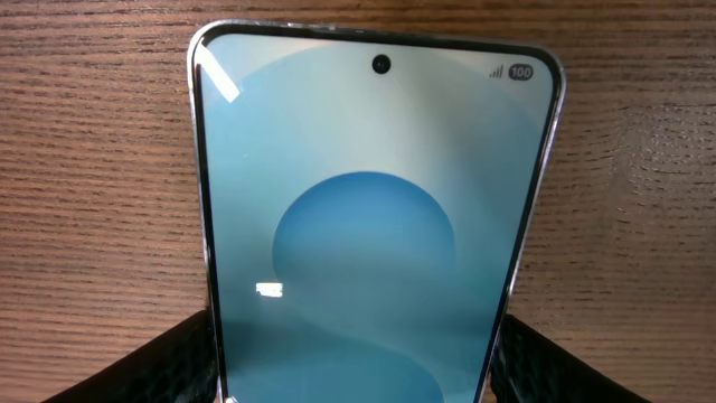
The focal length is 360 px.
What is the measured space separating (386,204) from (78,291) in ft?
0.279

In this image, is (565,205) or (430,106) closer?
(430,106)

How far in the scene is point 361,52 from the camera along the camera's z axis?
65 millimetres

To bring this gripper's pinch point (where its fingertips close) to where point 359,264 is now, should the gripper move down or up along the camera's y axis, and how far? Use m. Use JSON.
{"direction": "up", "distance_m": 0.020}

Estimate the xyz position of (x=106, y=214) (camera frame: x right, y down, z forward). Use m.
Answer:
(-0.061, 0.003, 0.088)

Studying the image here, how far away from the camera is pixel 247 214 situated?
75 mm

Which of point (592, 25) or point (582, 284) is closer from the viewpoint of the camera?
point (592, 25)

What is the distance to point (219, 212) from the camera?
75 millimetres

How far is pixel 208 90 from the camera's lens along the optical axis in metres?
0.067

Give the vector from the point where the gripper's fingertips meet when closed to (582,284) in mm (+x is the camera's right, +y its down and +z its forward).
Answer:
(62, -11, 2)

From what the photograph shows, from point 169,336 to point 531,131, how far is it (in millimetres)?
86

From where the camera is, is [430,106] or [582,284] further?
[582,284]

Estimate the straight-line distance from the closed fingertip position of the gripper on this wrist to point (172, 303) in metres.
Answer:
0.049

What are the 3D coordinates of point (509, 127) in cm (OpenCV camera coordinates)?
(2.9, -1.5, 7.1)

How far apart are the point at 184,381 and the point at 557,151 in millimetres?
100

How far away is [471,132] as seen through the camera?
0.231 feet

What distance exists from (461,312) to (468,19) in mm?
65

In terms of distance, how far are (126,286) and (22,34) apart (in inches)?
2.39

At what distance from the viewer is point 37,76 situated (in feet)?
0.250

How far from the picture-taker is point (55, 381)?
105 millimetres

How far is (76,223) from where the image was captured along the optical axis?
88mm

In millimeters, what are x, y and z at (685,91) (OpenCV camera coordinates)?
(73, -25, 80)

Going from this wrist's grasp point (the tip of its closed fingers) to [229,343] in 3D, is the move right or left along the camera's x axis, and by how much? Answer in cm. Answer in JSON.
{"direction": "left", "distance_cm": 3.0}

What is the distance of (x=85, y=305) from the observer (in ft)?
0.315
